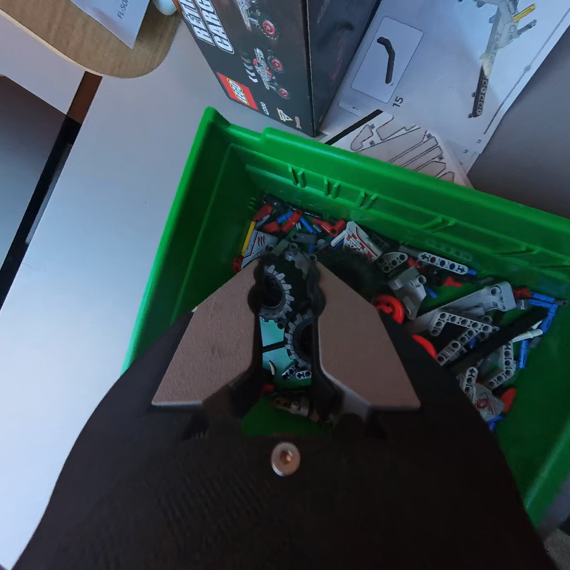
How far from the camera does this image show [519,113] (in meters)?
0.194

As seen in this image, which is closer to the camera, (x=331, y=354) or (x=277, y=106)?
(x=331, y=354)

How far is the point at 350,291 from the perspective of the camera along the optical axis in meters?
0.105

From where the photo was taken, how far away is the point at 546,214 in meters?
0.110

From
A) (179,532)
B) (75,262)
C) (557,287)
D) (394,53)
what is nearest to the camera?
(179,532)

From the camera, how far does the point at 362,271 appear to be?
0.193m

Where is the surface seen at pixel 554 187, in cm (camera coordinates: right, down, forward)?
(21.4, -7.7, 19.4)

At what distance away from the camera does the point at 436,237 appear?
6.66 inches

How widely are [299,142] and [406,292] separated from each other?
0.480 feet

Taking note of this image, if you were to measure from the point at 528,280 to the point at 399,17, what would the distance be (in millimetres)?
230

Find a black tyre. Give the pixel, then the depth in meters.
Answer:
(276, 290), 0.177 meters

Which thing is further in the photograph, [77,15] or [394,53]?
[394,53]

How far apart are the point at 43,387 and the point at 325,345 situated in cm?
37.0

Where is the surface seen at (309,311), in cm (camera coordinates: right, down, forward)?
(1.9, 2.0, 18.6)

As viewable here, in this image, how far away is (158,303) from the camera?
15.3 cm

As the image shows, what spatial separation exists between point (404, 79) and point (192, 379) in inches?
10.54

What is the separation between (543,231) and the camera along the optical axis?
11.6 centimetres

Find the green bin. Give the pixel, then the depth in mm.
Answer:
(344, 171), 132 mm

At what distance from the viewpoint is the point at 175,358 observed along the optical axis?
7.6 centimetres
